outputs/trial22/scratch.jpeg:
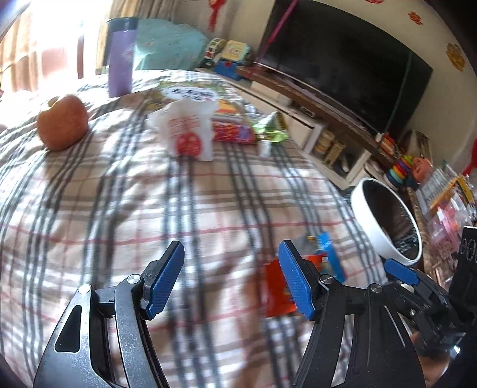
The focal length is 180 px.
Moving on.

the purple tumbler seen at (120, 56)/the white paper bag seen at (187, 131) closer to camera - the white paper bag
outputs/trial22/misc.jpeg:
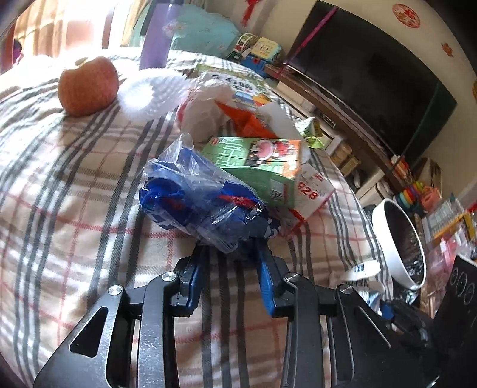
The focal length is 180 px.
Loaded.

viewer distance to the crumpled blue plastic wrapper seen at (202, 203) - 0.094 m
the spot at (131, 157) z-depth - 0.154 m
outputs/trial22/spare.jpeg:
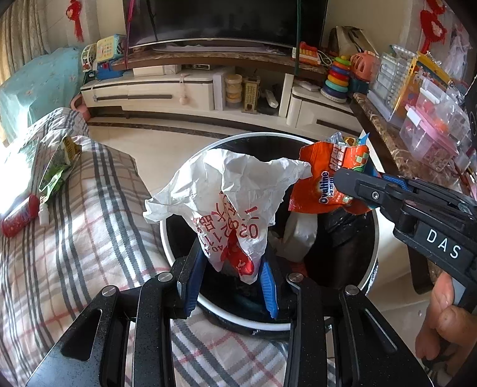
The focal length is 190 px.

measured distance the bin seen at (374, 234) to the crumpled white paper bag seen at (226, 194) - 0.144 m
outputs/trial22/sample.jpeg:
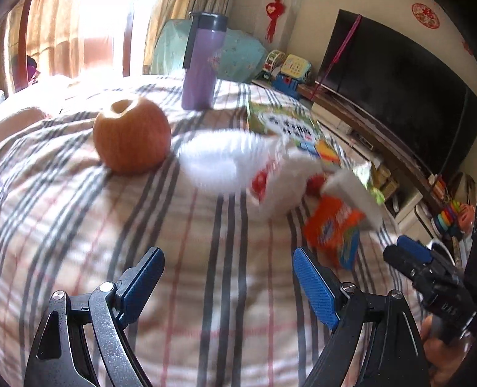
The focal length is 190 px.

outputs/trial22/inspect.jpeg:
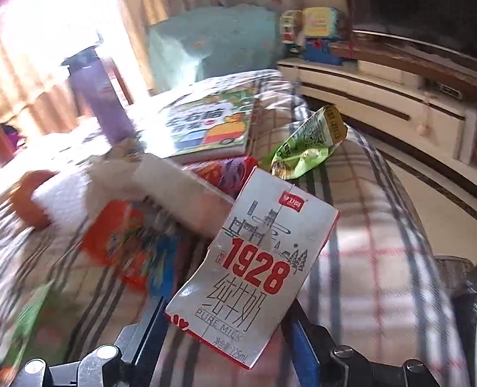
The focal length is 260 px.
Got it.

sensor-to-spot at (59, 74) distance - 2.586 m
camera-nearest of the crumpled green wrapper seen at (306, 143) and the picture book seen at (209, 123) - the crumpled green wrapper
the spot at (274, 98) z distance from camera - 0.378 m
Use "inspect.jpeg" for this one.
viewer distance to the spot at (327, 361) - 0.067 m
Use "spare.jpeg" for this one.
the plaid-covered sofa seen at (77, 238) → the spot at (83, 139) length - 0.210 m
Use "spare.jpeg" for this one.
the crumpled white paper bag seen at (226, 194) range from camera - 0.077 m
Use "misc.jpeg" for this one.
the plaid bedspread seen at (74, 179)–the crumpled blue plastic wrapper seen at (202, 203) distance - 0.126 m
